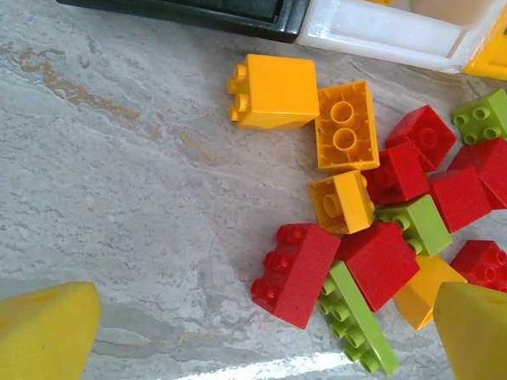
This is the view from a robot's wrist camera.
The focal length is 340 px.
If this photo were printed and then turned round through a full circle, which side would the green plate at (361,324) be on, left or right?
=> right
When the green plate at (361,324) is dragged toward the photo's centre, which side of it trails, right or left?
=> right
